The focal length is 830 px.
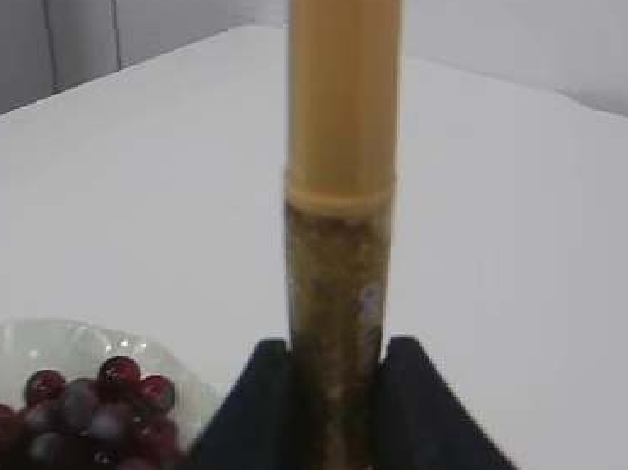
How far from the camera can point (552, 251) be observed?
589 mm

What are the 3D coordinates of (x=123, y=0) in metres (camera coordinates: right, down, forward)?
(-0.265, -0.326, 1.158)

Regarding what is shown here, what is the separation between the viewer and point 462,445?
8.8cm

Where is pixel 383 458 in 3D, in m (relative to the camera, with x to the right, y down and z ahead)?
(0.009, 0.028, 0.105)

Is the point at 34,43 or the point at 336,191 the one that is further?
the point at 34,43

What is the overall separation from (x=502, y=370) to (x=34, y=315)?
0.922 feet

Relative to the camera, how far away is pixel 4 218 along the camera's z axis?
0.62 metres

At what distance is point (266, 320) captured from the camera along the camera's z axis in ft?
1.69

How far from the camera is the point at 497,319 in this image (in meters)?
0.52

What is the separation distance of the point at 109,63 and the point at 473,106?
0.63 meters

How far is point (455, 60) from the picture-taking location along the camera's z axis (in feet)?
2.97

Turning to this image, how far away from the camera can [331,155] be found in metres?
0.10

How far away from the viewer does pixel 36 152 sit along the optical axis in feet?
2.36

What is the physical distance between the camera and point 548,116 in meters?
0.80

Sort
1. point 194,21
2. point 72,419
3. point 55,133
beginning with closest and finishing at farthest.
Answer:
point 72,419
point 55,133
point 194,21

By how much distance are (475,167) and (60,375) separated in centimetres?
42.1

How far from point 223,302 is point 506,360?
177 mm

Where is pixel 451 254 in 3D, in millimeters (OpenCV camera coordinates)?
(97, 14, 583)

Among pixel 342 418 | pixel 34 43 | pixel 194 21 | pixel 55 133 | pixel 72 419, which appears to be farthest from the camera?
pixel 34 43

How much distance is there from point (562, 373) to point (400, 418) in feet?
1.33

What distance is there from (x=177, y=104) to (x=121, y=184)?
174mm

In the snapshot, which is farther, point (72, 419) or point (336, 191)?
point (72, 419)
